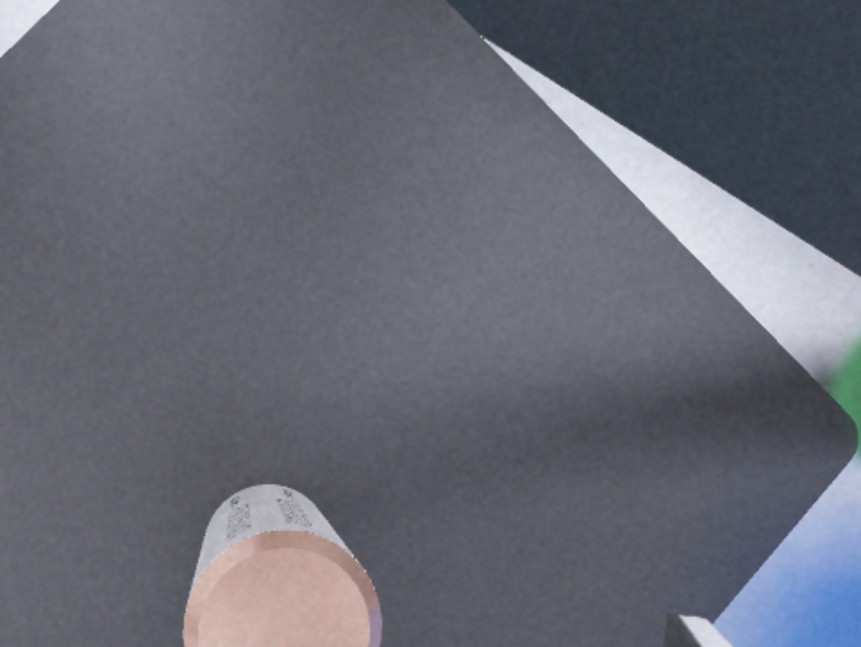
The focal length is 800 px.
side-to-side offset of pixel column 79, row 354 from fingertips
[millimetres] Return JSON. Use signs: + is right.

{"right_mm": -106}

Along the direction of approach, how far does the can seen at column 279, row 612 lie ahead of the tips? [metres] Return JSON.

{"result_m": 0.105}

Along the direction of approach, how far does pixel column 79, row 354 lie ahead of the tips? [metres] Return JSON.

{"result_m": 0.243}

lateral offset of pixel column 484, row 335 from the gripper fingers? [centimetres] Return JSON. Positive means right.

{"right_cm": 6.6}

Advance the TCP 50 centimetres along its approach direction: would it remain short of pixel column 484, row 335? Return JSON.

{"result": false}

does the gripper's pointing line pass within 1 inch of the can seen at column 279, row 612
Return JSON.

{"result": false}

